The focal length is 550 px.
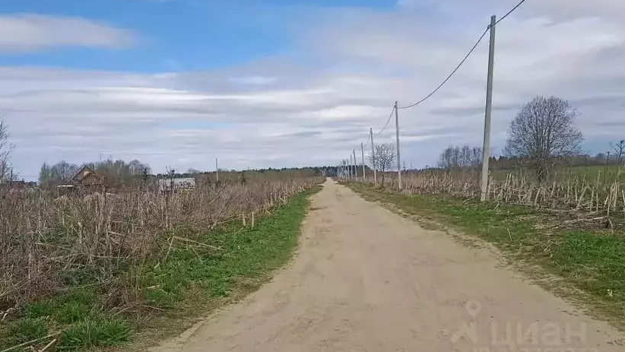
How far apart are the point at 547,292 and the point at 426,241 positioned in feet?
20.4

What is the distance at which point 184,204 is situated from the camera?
53.9 ft

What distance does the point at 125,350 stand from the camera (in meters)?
6.33

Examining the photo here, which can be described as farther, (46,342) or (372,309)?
(372,309)

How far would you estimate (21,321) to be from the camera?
7.11 metres

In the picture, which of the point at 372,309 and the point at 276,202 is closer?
the point at 372,309

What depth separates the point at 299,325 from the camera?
23.4 ft

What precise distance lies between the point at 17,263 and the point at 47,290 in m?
0.63

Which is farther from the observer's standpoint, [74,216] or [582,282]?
[74,216]

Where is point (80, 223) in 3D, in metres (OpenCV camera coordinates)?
(-4.49, 0.91, 10.44)

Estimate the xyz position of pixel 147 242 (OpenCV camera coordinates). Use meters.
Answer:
(-3.40, 1.37, 11.21)

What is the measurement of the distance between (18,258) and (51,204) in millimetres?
3546

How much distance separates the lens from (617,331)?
6347mm

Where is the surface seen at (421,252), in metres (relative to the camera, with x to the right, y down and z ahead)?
(2.54, 1.78, 12.90)

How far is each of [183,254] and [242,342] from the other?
640 centimetres

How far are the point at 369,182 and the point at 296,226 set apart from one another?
2250 inches

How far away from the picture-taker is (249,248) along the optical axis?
13.9 metres

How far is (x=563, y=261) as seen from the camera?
10388 millimetres

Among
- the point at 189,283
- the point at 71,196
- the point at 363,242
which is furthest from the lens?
the point at 363,242

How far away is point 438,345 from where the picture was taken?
5.98m

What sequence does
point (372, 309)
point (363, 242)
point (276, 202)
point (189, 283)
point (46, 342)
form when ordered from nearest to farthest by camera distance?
1. point (46, 342)
2. point (372, 309)
3. point (189, 283)
4. point (363, 242)
5. point (276, 202)

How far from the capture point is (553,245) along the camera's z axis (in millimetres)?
11900

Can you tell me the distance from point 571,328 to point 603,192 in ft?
46.5
